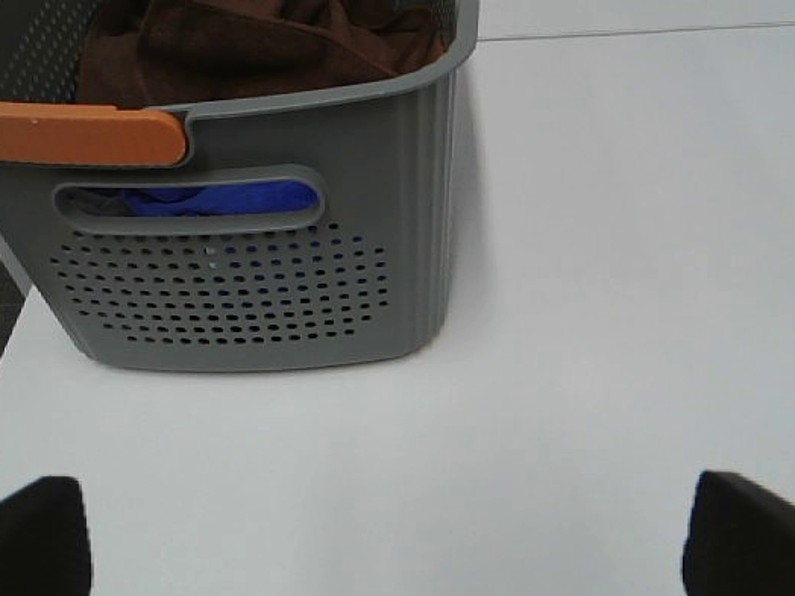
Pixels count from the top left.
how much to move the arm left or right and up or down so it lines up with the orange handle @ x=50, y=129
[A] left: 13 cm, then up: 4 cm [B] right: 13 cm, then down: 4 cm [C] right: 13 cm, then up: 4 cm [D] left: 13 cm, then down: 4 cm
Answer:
[A] left: 13 cm, then up: 4 cm
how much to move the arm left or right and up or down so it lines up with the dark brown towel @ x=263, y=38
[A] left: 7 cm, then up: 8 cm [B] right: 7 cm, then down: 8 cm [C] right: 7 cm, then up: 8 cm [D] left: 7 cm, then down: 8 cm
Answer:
[A] left: 7 cm, then up: 8 cm
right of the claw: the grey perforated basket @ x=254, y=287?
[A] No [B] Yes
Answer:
[A] No
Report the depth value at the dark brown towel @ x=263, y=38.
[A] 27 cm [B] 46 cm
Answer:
[B] 46 cm
